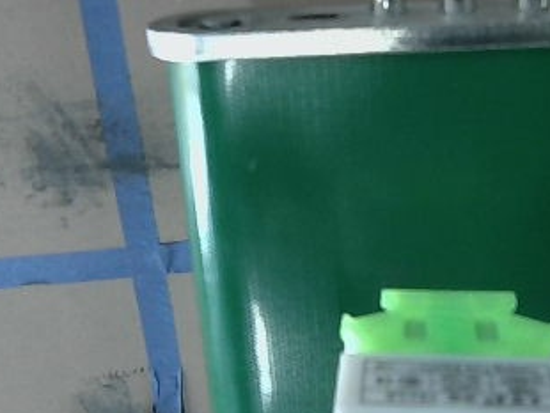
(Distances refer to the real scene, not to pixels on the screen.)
Pixel (332,396) and pixel (238,132) are 6.6 cm apart.
Of the button at pixel (458,403) and pixel (13,289), the one farther from the camera is pixel (13,289).
The range from the camera to pixel (78,48) is 23.3 cm.
The distance of pixel (13,289) from the button at pixel (458,403) is about 17.4 cm.
Seen from the camera, pixel (307,378) lies at a depth of 18.6 cm.
The distance from the camera to pixel (332,98) comes out to 16.0 cm.
Measured point to point, pixel (332,98) and pixel (307,378) are 6.5 cm apart.
